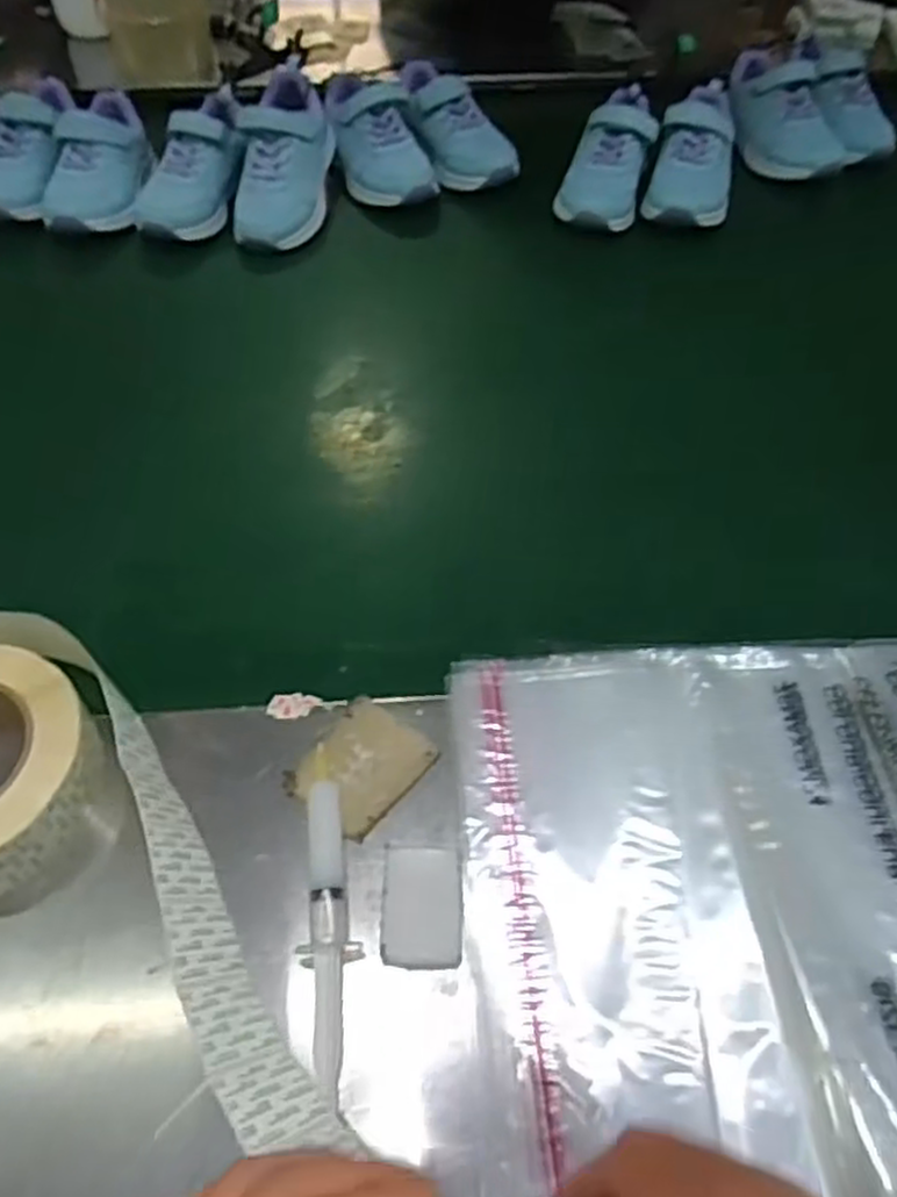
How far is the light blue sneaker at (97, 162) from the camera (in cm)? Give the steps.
Opposite edges: (98, 92), (97, 233)
Real size across the line of sight ≈ 12.9 cm
Apparent size = √((98 − 97)² + (233 − 92)²) = 141 px
Focal length ≈ 850 px
Distance from the camera = focal length × real size / apparent size = 850 × 12.9 / 141 = 77.8 cm
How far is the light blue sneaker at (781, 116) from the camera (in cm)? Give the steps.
Opposite edges: (779, 52), (779, 181)
Real size across the line of sight ≈ 13.2 cm
Apparent size = 181 − 52 = 129 px
Distance from the camera = focal length × real size / apparent size = 850 × 13.2 / 129 = 87.0 cm
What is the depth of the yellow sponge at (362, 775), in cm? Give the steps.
Opposite edges: (427, 737), (343, 836)
Real size across the line of sight ≈ 6.8 cm
Apparent size = √((427 − 343)² + (836 − 737)²) = 130 px
Distance from the camera = focal length × real size / apparent size = 850 × 6.8 / 130 = 44.5 cm
